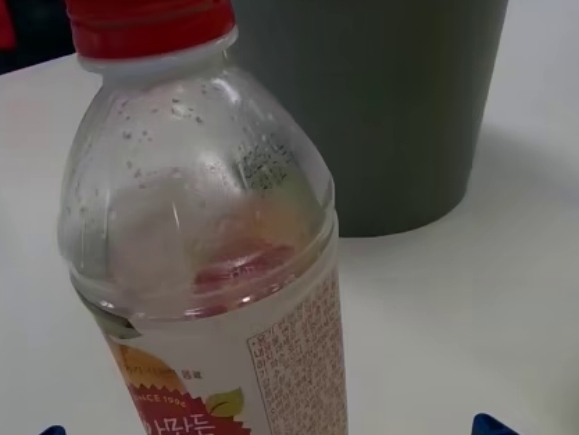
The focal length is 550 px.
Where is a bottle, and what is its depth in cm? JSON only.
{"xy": [206, 242], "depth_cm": 11.1}
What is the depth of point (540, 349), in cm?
27.3
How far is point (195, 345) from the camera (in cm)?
12.2
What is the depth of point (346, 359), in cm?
28.5
